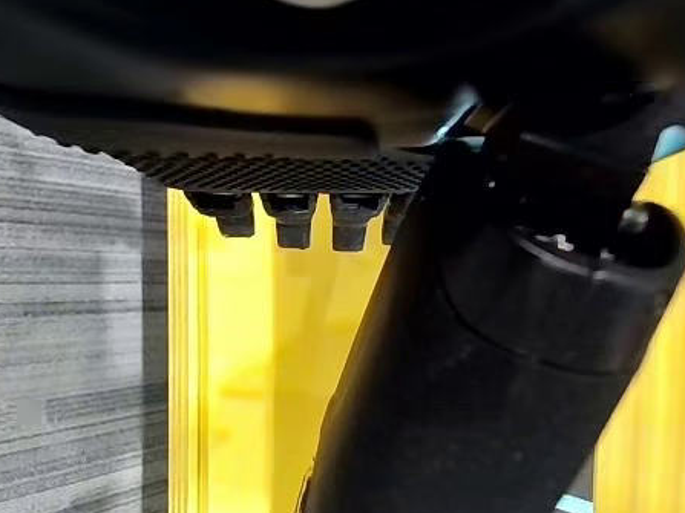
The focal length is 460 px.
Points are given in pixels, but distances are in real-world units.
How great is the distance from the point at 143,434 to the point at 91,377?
0.350ft

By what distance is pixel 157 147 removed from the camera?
0.070 meters

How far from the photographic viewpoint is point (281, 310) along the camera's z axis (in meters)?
0.499

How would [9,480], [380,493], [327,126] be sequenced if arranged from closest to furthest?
[327,126] < [380,493] < [9,480]

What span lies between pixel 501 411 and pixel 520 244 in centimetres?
2.7

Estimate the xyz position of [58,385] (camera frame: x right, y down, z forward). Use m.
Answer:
(-0.328, 0.150, 0.529)

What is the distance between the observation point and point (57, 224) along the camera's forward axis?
52.6 cm

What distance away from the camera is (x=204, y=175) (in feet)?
0.280

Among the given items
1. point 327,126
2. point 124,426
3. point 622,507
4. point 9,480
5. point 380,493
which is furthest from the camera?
point 124,426

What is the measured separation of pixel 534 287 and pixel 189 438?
0.465m

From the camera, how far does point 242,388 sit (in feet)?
1.549

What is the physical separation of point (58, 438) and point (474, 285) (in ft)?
2.016

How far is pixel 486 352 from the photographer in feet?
0.232

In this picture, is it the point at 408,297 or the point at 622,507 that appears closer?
the point at 408,297

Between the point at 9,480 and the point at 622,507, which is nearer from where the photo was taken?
the point at 622,507

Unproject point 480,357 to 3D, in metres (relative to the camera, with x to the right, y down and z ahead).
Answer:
(0.021, 0.016, 0.071)

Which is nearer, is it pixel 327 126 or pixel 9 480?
pixel 327 126

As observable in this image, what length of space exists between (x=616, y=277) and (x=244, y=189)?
0.224 ft

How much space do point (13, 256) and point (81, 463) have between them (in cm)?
25.8

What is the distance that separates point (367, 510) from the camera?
0.096 meters

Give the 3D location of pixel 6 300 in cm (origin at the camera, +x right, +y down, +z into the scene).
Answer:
(-36.2, 4.8, 49.4)

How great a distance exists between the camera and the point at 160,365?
0.612 metres

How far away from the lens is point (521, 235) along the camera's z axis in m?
0.065
